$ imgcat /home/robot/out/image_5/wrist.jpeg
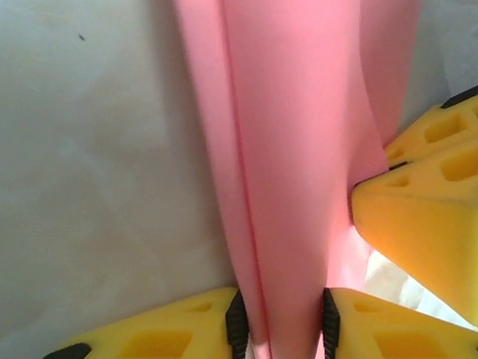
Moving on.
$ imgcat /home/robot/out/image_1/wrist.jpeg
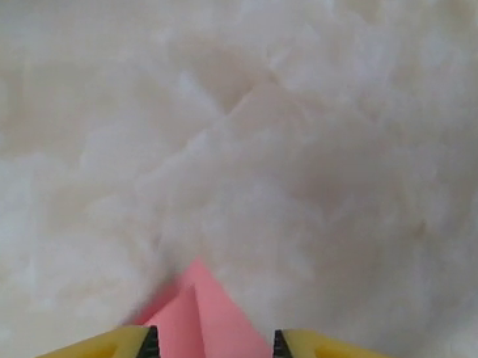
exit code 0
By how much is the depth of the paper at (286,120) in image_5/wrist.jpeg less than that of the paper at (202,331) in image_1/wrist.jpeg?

5.2 inches

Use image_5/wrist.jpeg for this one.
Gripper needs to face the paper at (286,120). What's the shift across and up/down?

right 0.0 inches, then up 1.7 inches

